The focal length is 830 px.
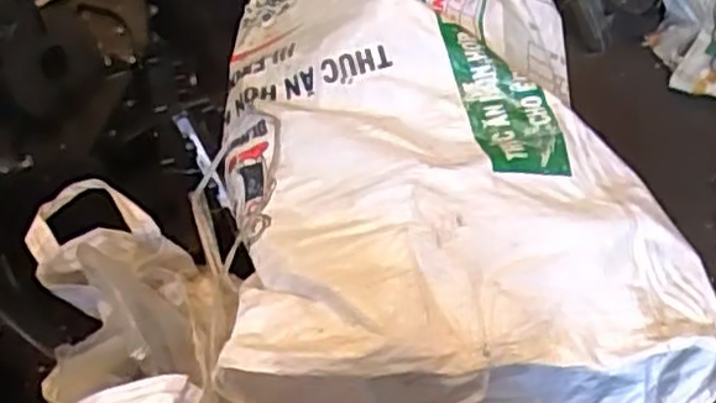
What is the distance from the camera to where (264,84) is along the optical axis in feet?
3.085

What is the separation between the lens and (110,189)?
0.839 meters

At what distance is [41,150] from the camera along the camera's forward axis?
2.993 feet

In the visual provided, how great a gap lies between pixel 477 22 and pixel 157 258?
0.447m

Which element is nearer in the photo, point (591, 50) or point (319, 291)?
point (319, 291)

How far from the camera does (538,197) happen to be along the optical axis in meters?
0.806

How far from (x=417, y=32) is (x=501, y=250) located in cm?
27.7

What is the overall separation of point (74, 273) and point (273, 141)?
233mm

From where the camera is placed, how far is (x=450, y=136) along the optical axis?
849 mm

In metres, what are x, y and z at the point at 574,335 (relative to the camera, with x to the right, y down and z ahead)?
(0.195, 0.119, 0.759)

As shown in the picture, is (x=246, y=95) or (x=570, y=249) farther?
(x=246, y=95)

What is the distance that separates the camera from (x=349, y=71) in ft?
2.951

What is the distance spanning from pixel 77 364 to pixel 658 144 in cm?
84.6

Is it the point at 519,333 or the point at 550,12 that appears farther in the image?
the point at 550,12

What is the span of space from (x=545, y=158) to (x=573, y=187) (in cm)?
3.9

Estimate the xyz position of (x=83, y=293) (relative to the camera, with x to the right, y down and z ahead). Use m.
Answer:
(-0.262, 0.086, 0.818)

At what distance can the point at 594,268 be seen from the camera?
0.781m

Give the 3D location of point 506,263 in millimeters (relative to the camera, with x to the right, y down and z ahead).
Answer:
(136, 56, 768)

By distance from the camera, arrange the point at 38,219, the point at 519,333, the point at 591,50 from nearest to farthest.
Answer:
the point at 519,333
the point at 38,219
the point at 591,50

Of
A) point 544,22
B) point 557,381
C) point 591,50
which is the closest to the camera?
point 557,381

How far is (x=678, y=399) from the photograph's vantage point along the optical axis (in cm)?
84.9

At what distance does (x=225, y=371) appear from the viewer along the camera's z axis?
740 mm

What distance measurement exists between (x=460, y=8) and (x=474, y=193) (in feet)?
0.894
